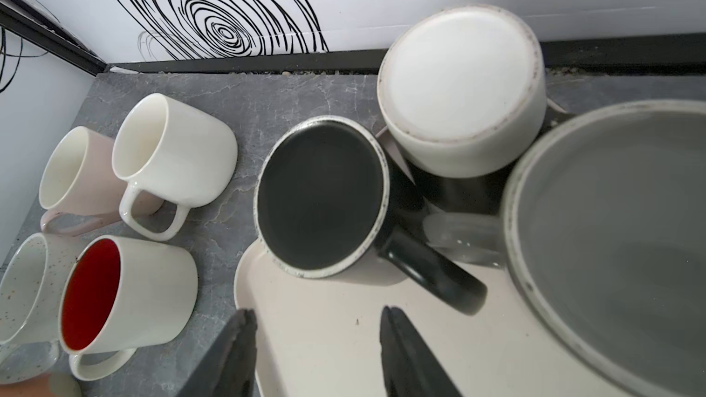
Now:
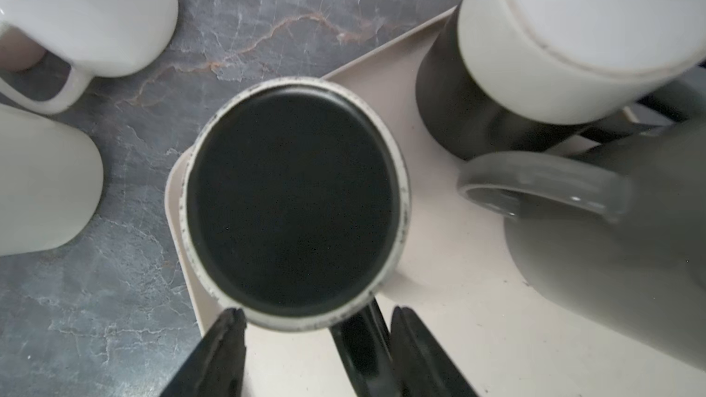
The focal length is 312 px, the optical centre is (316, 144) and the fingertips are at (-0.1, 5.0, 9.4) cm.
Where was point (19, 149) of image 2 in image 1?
[145, 267]
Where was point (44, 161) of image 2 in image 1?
[160, 273]
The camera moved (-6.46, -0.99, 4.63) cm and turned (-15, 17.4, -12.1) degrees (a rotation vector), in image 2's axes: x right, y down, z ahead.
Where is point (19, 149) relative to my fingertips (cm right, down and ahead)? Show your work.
Match in image 1: (145, 267)
Lens distortion: small
Without the rotation = (145, 267) rotated by (15, -17.4, 12.1) degrees = (-11, 143)
Disparity in x = -11 - 19 = -30 px
Pixels from centre = -11 - 316 = -327 px
Depth = (focal length * move right - pixels from centre * move ahead) / disparity = (312 * (-6.46) - (-327) * 4.63) / (-30) = (-2015.52 - (-1514.01)) / (-30) = -501.51 / (-30) = 16.7 cm
Right of the camera = (x - centre x) * depth / focal length = (19 - 316) * 16.7 / 312 = -15.9 cm
Down from the camera = (y - centre y) * depth / focal length = (149 - 144) * 16.7 / 312 = 0.3 cm
Offset = (right, down, depth) - fingertips = (-15.9, 0.3, 16.7) - (-0.1, 5.0, 9.4) = (-15.8, -4.7, 7.3) cm
Would the fingertips close on that exact spot? no
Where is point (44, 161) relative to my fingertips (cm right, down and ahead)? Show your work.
Match in image 1: (160, 273)
Lens distortion: small
Without the rotation = (160, 273) rotated by (15, -17.4, 12.1) degrees = (11, 153)
Disparity in x = 11 - 44 = -33 px
Pixels from centre = 11 - 316 = -305 px
Depth = (focal length * move right - pixels from centre * move ahead) / disparity = (312 * (-6.46) - (-305) * 4.63) / (-33) = (-2015.52 - (-1412.15)) / (-33) = -603.37 / (-33) = 18.3 cm
Right of the camera = (x - centre x) * depth / focal length = (44 - 316) * 18.3 / 312 = -16.0 cm
Down from the camera = (y - centre y) * depth / focal length = (161 - 144) * 18.3 / 312 = 1.0 cm
Offset = (right, down, depth) - fingertips = (-16.0, 1.0, 18.3) - (-0.1, 5.0, 9.4) = (-15.9, -4.0, 8.9) cm
Would the fingertips close on that exact spot? no
